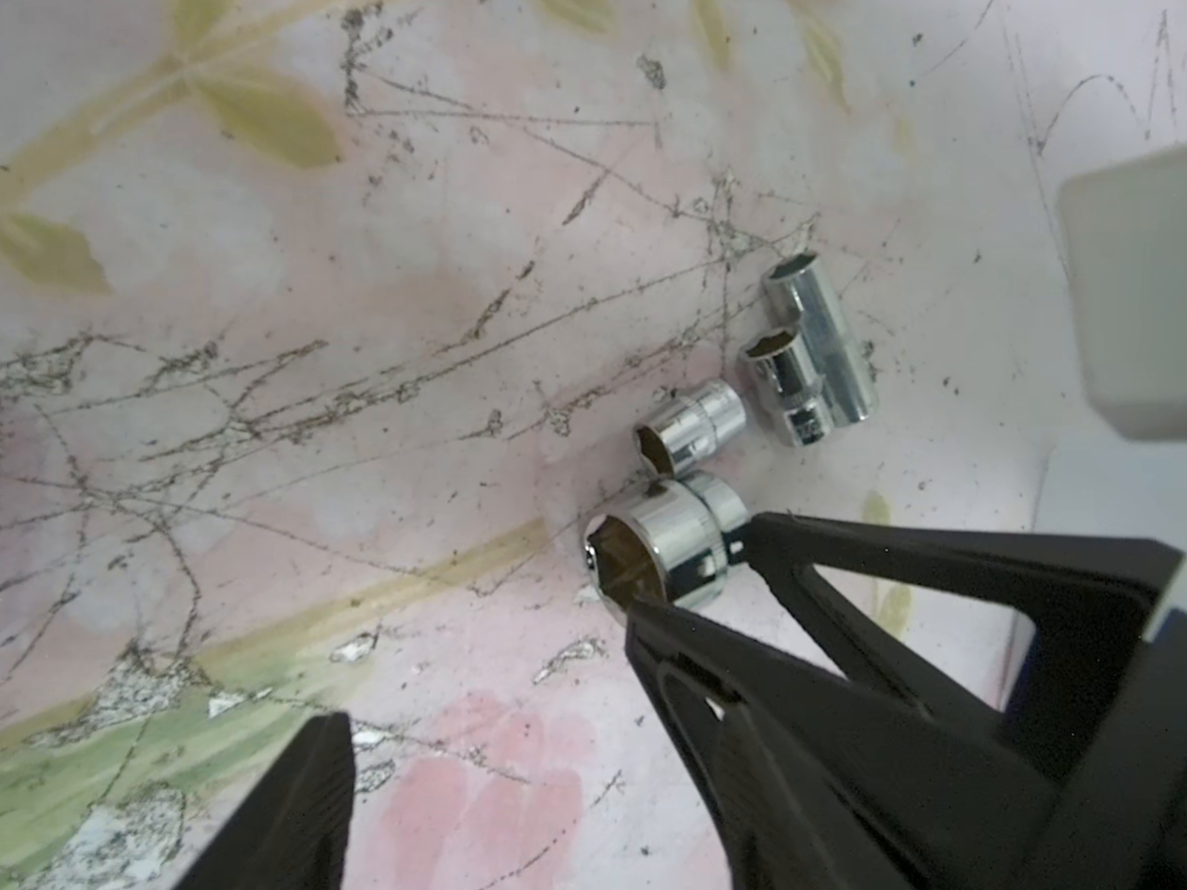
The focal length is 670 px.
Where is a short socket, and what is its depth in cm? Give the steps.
Location: (679, 437)
Opposite edges: (646, 461), (737, 393)
Apparent size = sqrt((737 - 646)^2 + (461 - 393)^2) = 114 px
Actual size: about 2.9 cm
Depth = focal length * actual size / apparent size = 670 * 2.9 / 114 = 17.0 cm
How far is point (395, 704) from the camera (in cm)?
15.9
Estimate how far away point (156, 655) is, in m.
0.14
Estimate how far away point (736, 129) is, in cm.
19.2
